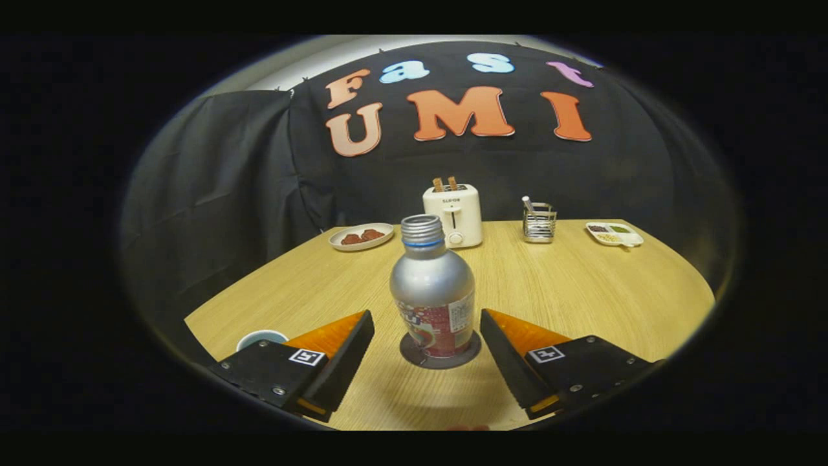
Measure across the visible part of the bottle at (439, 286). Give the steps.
True size ≈ 6.8 cm
Opposite edges: (391, 286), (474, 286)
Apparent size = 474 − 391 = 83 px
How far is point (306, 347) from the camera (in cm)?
8.2
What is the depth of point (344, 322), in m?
0.121
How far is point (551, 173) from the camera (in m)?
0.630
